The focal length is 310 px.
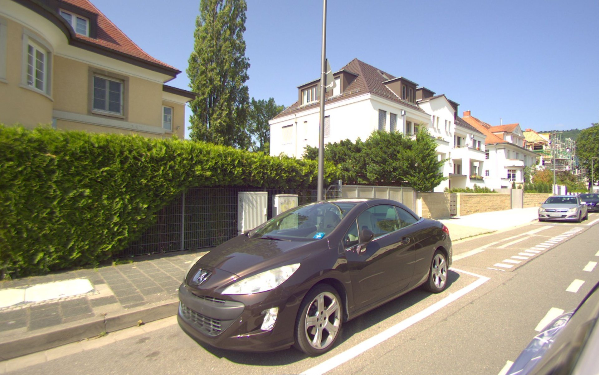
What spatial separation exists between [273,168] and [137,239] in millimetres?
3844

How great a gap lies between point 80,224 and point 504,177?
42833mm

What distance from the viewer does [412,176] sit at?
48.0 feet

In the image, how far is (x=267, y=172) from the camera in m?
8.67

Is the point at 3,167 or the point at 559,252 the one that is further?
the point at 559,252

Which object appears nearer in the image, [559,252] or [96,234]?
[96,234]

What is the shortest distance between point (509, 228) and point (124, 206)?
14.3 meters

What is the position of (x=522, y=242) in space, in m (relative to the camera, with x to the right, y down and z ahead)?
(6.77, 1.67, 9.26)

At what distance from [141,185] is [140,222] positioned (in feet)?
2.40

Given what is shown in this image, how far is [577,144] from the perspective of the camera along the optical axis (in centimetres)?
7170

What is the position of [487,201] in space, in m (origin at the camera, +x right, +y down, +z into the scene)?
(12.72, 1.10, 20.54)

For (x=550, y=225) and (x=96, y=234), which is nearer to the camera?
(x=96, y=234)

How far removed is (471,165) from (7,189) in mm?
33283

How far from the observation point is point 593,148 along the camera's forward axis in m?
76.2

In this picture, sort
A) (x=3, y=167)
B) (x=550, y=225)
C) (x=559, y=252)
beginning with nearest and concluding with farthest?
(x=3, y=167), (x=559, y=252), (x=550, y=225)

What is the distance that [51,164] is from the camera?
5.36 meters

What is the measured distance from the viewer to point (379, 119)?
2303 cm

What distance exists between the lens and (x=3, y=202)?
496 centimetres

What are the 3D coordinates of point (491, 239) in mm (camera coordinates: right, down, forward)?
(6267, 1703, 9911)

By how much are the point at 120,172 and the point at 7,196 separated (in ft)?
5.46

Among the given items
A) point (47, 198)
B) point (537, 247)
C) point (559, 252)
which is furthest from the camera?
point (537, 247)

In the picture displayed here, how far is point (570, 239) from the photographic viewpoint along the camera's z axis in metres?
9.58

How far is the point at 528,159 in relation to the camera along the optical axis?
54088 mm
